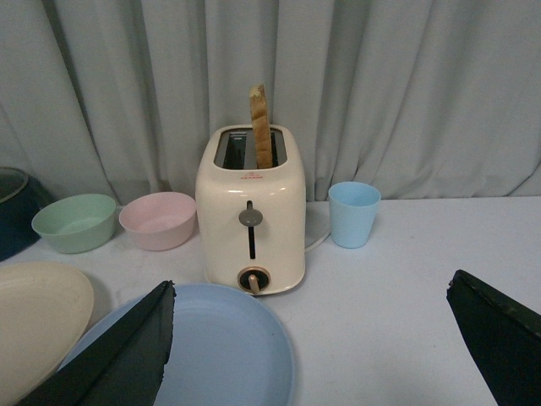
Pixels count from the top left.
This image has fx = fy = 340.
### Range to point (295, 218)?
38.4 centimetres

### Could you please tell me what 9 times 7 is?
Nine times seven is 63.

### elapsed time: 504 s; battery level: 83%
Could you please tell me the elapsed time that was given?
The elapsed time given is 504 s.

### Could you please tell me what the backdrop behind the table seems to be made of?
Fabric, like a curtain

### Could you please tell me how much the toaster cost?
Can't tell from the photo

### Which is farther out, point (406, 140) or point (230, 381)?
point (406, 140)

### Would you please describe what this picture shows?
A cream toaster with a piece of bread sticking out stands on a white table among pastel bowls, plates and a cup, in front of a grey curtain, with two dark gripper fingers at the edges.

